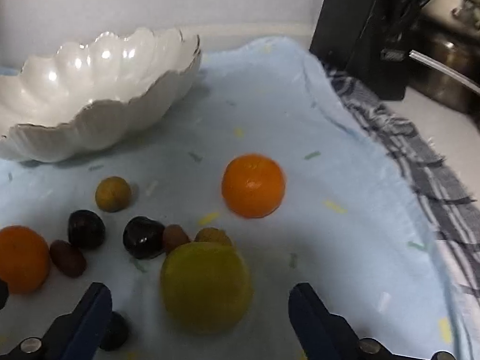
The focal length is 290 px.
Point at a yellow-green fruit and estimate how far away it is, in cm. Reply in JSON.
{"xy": [206, 287], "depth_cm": 12.4}
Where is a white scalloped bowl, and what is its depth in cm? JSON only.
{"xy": [54, 147], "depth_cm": 21.0}
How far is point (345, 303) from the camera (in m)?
0.15
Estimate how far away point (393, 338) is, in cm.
12.6
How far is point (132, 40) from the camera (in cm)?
36.7
